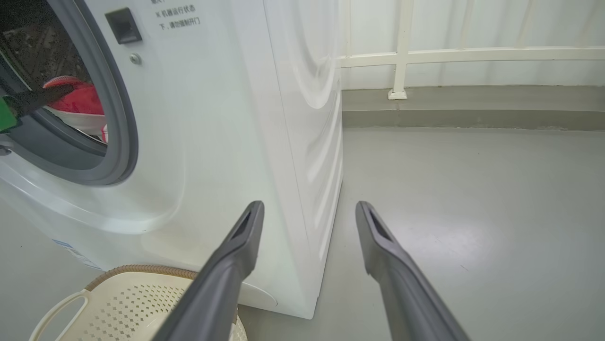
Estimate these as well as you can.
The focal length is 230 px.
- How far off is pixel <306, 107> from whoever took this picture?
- 27.3 centimetres
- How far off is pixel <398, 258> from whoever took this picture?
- 6.9 centimetres
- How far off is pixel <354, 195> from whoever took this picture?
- 63.5 centimetres
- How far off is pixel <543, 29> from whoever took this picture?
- 71.1 centimetres
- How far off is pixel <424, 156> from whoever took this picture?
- 72.6 centimetres
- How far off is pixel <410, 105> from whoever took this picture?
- 84.7 centimetres
